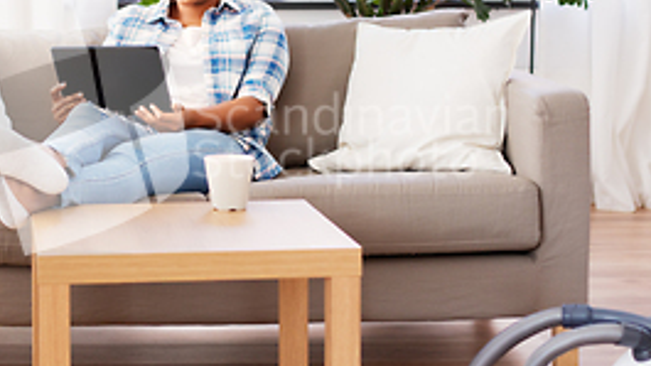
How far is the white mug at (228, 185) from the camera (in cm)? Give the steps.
Edge pixels: (228, 154), (228, 211)
True size ≈ 9.9 cm
Size in pixels = 211 − 154 = 57 px
Focal length ≈ 1160 px
Depth = focal length × true size / size in pixels = 1160 × 9.9 / 57 = 201.5 cm
